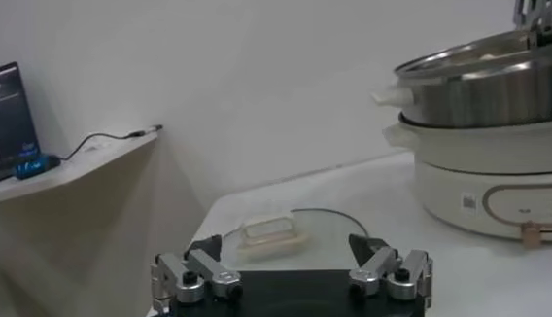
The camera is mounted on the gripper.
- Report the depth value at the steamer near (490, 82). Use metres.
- 0.332 m.
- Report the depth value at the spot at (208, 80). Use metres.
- 0.769 m.
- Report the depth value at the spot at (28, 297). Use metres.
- 0.990 m.
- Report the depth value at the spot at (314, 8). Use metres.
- 0.712 m.
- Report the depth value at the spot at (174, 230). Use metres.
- 0.887 m.
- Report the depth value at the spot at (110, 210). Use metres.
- 0.883 m.
